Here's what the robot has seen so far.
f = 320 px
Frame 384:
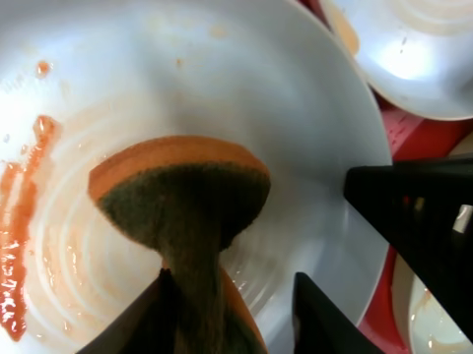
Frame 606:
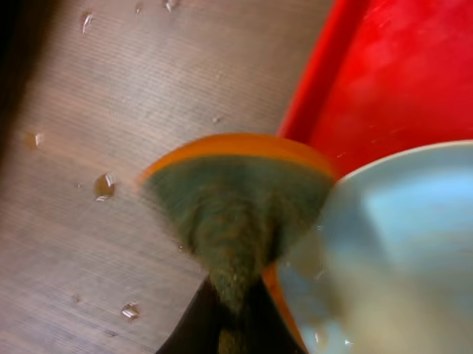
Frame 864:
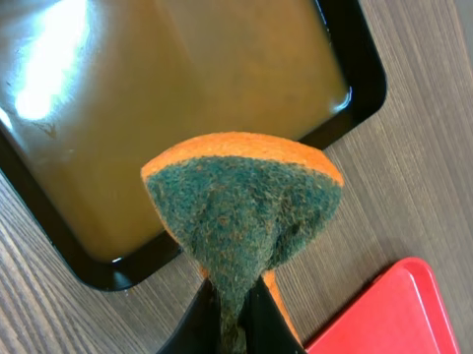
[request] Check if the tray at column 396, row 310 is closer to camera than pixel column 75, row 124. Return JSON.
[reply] {"estimate": false}
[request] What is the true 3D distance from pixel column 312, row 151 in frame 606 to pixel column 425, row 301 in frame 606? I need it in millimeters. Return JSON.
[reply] {"estimate_mm": 76}
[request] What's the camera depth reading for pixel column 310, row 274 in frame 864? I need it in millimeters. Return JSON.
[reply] {"estimate_mm": 284}
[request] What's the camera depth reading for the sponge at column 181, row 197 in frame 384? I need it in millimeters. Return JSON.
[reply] {"estimate_mm": 100}
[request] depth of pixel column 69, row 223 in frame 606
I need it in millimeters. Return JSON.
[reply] {"estimate_mm": 161}
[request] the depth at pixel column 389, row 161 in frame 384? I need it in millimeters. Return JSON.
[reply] {"estimate_mm": 135}
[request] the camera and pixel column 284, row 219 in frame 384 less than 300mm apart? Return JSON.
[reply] {"estimate": true}
